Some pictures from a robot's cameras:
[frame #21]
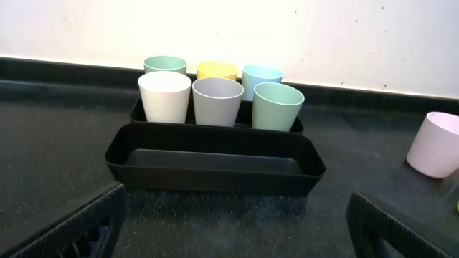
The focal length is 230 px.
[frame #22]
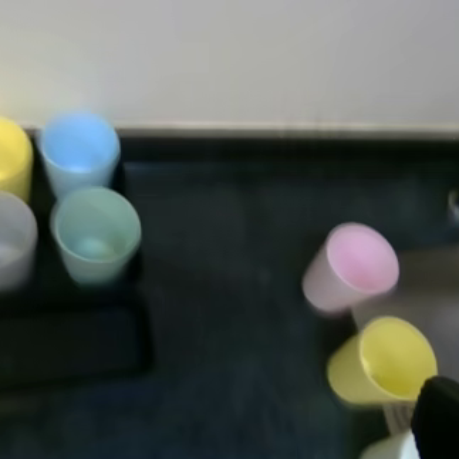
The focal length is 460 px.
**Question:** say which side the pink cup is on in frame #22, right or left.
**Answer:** Right.

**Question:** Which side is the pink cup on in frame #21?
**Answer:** Right.

